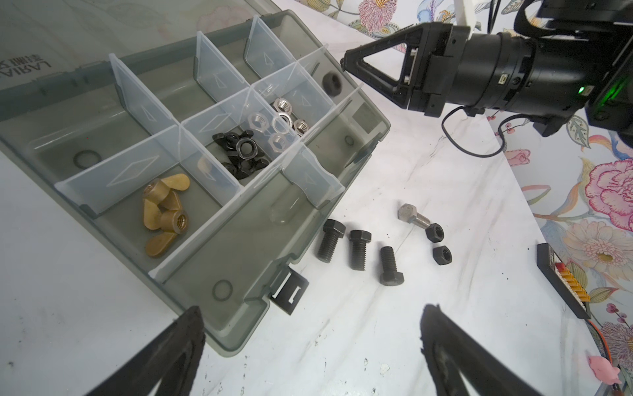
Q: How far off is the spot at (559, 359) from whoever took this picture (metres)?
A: 0.390
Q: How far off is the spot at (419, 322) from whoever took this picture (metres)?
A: 0.272
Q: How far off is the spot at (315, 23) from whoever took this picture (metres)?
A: 0.397
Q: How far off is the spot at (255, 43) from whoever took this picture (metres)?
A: 0.259
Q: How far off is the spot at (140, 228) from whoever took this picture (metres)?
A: 0.171
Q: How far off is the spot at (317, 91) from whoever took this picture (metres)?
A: 0.251
